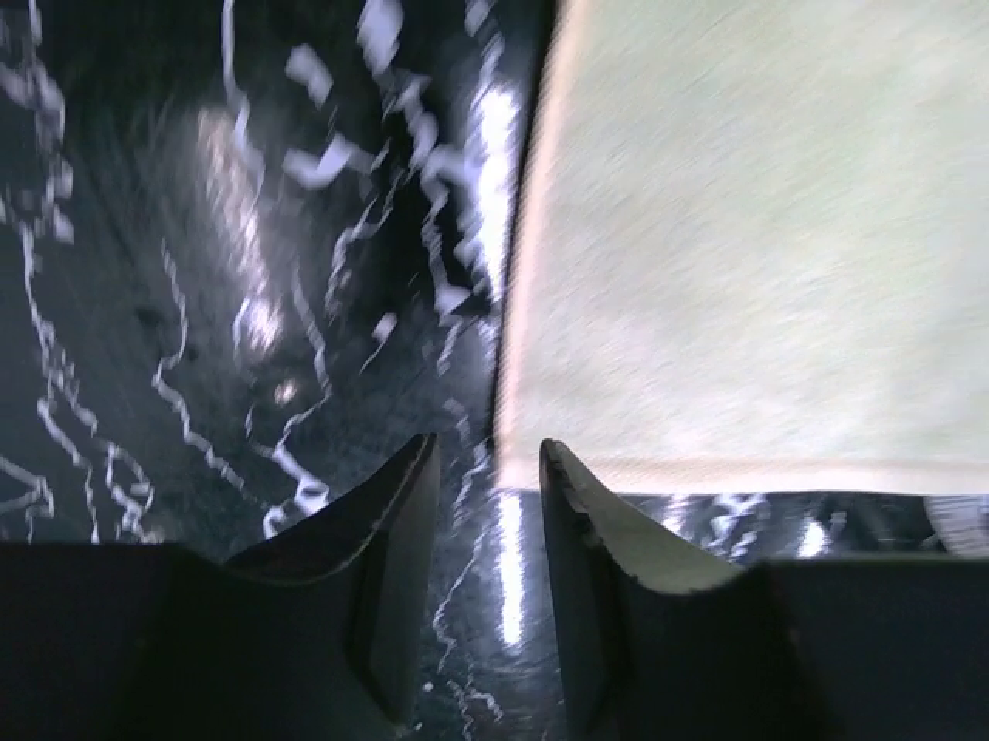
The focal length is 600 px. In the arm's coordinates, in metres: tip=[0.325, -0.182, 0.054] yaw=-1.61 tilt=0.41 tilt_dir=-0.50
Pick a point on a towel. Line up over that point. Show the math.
Towel: pixel (742, 232)
Going straight down, the gripper lands at: (463, 369)
Gap right in the picture ~ 0.084 m
Gap up in the picture ~ 0.041 m
Picture right, in the arm's axes = (cos(yaw), sin(yaw)) = (cos(-1.61), sin(-1.61)) = (-0.039, -0.999)
Picture up, in the arm's axes = (-sin(yaw), cos(yaw)) = (0.999, -0.039)
Move = gap right * picture right + gap up * picture up = 0.084 * (-0.039, -0.999) + 0.041 * (0.999, -0.039) = (0.038, -0.086) m
Target = tip + move = (0.325, -0.182) + (0.038, -0.086) = (0.363, -0.268) m
Length of the move = sqrt(0.038**2 + (-0.086)**2) = 0.094 m
Lined up before the move (within 0.02 m)? 0.094 >= 0.02, so no
